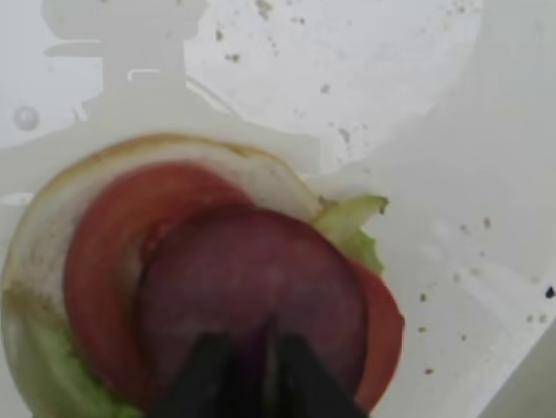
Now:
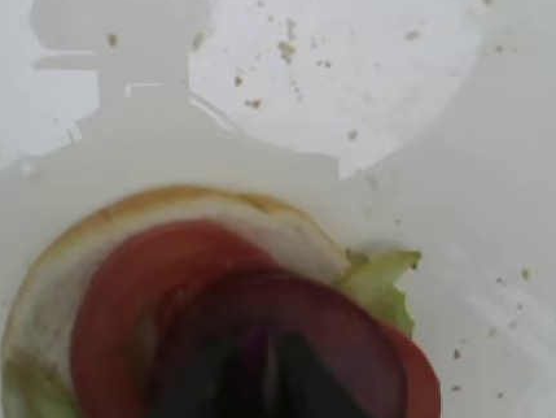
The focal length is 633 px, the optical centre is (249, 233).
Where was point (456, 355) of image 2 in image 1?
[423, 298]
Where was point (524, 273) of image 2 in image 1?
[486, 221]
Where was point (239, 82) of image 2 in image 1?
[220, 36]
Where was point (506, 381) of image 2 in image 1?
[469, 324]
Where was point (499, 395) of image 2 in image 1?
[463, 337]
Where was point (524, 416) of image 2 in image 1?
[486, 358]
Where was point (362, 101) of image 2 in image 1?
[334, 57]
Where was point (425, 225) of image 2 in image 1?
[394, 175]
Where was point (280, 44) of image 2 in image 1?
[258, 1]
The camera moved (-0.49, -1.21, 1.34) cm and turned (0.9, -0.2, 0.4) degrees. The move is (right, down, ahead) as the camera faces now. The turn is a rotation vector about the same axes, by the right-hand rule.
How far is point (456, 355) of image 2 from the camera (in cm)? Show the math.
In image 1: (423, 298)
Lens distortion: small
With the camera's turn undone = (423, 298) rotated by (-0.9, 0.2, -0.4) degrees = (426, 307)
Parallax in y = 307 - 355 = -48 px
Pixels from centre = 307 - 233 = 74 px
Depth = (focal length · move down - pixels from centre · move ahead) / parallax = (633 · (-1.21) - 74 · 1.34) / (-48) = (-765.93 - 99.16) / (-48) = -865.09 / (-48) = 18.0 cm
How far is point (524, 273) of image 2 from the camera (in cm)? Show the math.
In image 1: (486, 221)
Lens distortion: small
With the camera's turn undone = (486, 221) rotated by (-0.9, 0.2, -0.4) degrees = (488, 229)
Parallax in y = 229 - 273 = -44 px
Pixels from centre = 229 - 233 = -4 px
Depth = (focal length · move down - pixels from centre · move ahead) / parallax = (633 · (-1.21) - (-4) · 1.34) / (-44) = (-765.93 - (-5.36)) / (-44) = -760.57 / (-44) = 17.3 cm
